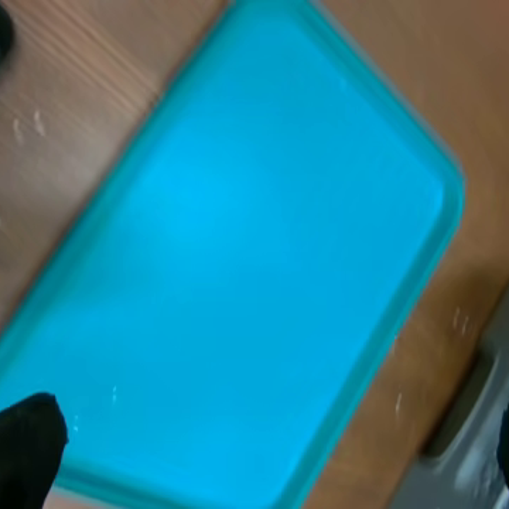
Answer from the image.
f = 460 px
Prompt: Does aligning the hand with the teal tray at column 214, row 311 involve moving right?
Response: Nope.

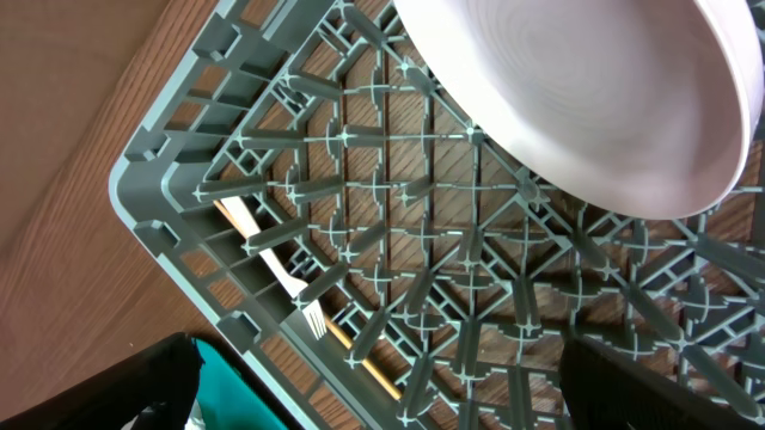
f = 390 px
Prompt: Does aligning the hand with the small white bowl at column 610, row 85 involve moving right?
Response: Yep.

